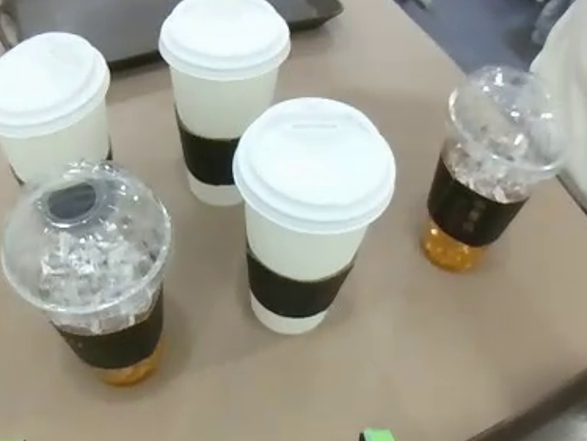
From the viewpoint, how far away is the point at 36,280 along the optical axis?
0.830 ft

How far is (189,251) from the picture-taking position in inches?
18.01

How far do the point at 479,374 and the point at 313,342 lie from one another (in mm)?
134

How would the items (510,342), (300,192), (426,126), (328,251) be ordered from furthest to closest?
1. (426,126)
2. (510,342)
3. (328,251)
4. (300,192)

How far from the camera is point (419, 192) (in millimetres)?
524

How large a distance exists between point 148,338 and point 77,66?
178 mm

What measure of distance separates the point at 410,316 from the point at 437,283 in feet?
0.138

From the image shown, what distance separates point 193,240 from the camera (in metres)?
0.464

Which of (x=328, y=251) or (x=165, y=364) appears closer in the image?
(x=328, y=251)

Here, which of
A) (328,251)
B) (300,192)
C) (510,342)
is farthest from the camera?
(510,342)

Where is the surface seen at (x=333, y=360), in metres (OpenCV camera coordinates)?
(0.030, 0.103, 0.413)

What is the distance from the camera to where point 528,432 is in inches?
15.10

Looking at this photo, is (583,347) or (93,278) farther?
(583,347)

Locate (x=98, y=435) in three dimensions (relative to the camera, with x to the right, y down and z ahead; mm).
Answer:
(-135, 148, 357)

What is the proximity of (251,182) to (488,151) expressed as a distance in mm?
159

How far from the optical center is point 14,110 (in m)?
0.310

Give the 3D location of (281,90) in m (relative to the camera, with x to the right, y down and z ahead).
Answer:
(-0.011, -0.138, 0.591)

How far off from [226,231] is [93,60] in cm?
19.0

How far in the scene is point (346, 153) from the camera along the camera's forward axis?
1.006ft

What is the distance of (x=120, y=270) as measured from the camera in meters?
0.262

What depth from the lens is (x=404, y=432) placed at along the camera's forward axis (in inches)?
15.07

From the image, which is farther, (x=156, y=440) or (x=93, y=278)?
(x=156, y=440)

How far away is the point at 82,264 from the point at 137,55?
37.6 centimetres
